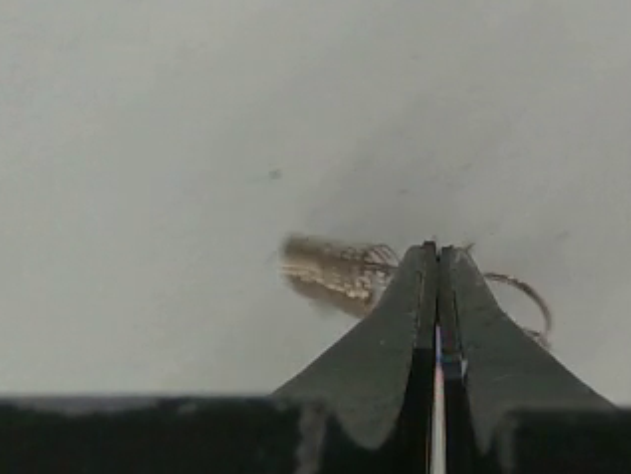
Please give distance of the point at (600, 309) from the point at (604, 60). In centimetres, please. Reply in plain English. Between the point at (600, 309) and the point at (604, 60), the distance is 12.3 centimetres.
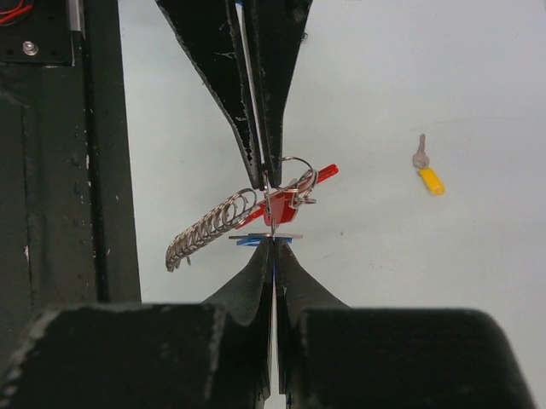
Please give distance of the point at (183, 137) from the point at (117, 163). In centimetres, please. Reply in plain English. Between the point at (183, 137) and the point at (117, 163), the distance is 7.9 centimetres.
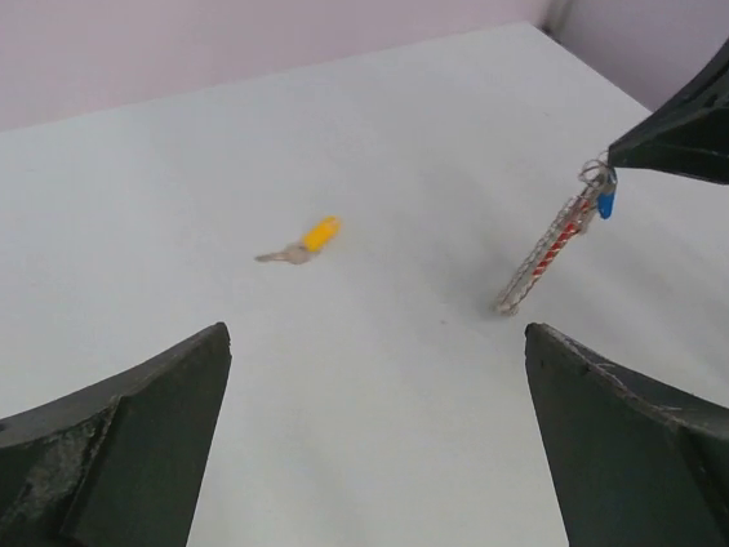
Please give distance of the point at (578, 163) from the point at (706, 527). In centimetres, please. Reply in plain English. Between the point at (578, 163) and the point at (706, 527), the distance is 66.5 centimetres.
